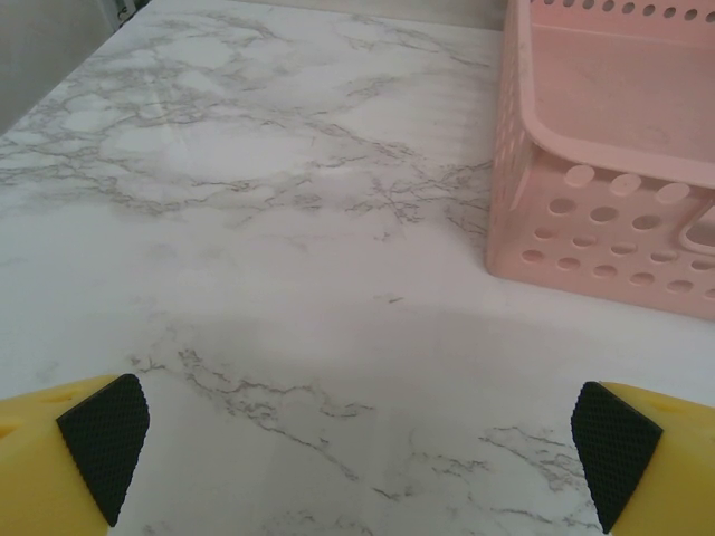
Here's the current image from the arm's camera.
Q: At what distance from the camera does the pink basket at (609, 156) appear? A rough figure will do. Reply in plain English.
A: The camera is 5 inches from the pink basket at (609, 156).
Q: Estimate the distance between the camera and the point at (393, 63). A rough figure will do. Reply in plain English.
A: Maybe 13 inches.
Q: Please report the distance between the lens and the point at (382, 304). A rough figure will do. Reply in plain English.
A: Roughly 8 inches from the viewpoint.
Q: From this vantage point, how far off is the point at (256, 88)? A rough figure will do. Reply in plain English.
A: The point at (256, 88) sits about 11 inches away.
Q: How far away from the viewer does the point at (474, 48) sit? A rough figure will do. Reply in plain English.
A: Around 13 inches.
Q: Given the point at (560, 118) and the point at (478, 326), return the one closer to the camera. Reply in plain English.
A: It's the point at (478, 326).
Q: How far from the camera would you say the point at (208, 231) is? A rough figure will do. Reply in plain English.
A: Close to 8 inches.
